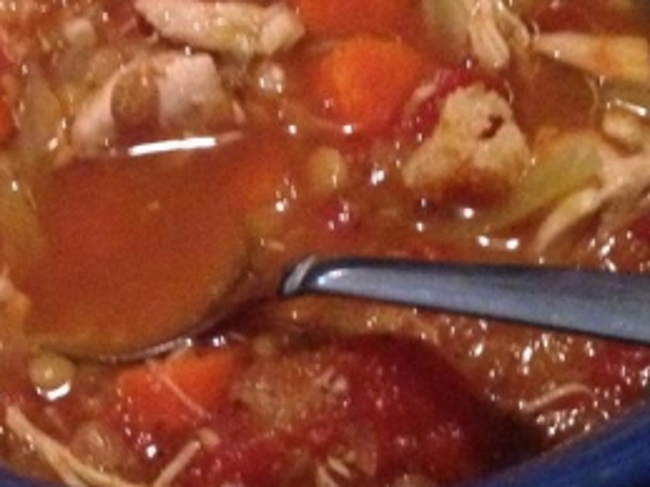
**Question:** How far away from the viewer does the lentil soup at (264, 156) sit in centimetres?
**Answer:** about 37.1 cm

**Question:** Next, the distance between the diced tomato at (362, 428) and the carrot slice at (176, 387). (Unit: centimetres)
**Answer:** about 2.6 cm

